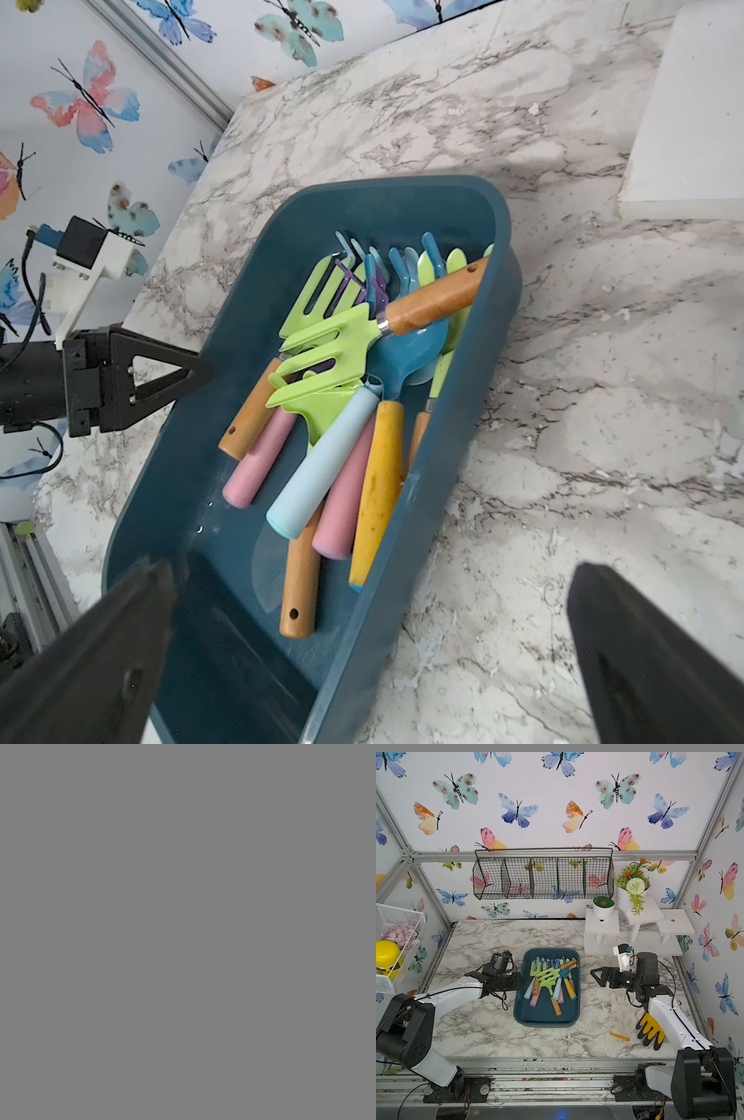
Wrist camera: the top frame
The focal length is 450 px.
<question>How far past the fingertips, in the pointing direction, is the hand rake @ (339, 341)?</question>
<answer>23.5 cm.</answer>
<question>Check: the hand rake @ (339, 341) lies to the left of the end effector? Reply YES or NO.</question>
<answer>YES.</answer>
